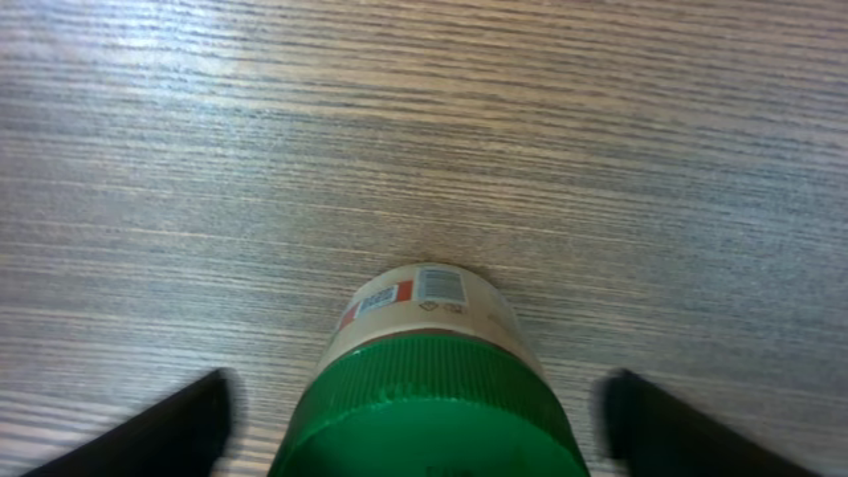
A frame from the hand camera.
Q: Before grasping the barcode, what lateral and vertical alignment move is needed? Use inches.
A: right 0.2 inches, then up 0.1 inches
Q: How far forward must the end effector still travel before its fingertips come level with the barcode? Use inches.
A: 1.6 inches
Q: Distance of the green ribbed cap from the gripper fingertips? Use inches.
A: 0.7 inches
